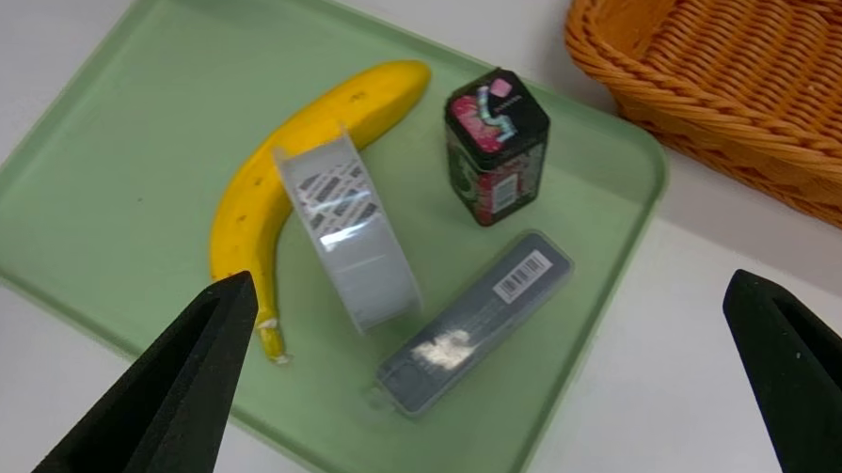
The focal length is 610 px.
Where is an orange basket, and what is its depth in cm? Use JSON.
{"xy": [816, 96], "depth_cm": 37.2}
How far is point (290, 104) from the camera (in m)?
0.404
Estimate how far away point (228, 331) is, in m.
0.101
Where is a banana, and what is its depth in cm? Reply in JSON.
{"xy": [249, 215], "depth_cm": 34.2}
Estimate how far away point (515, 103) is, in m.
0.299
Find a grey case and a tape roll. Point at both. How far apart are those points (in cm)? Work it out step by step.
Grey case: pixel (477, 323), depth: about 33.8 cm
Tape roll: pixel (351, 228), depth: about 27.1 cm
Gap across the image: about 7.4 cm
Depth gap = 33.8 - 27.1 = 6.7 cm
Straight-line distance = sqrt(gap across the image^2 + depth gap^2) = sqrt(7.4^2 + 6.7^2) = 10.0 cm
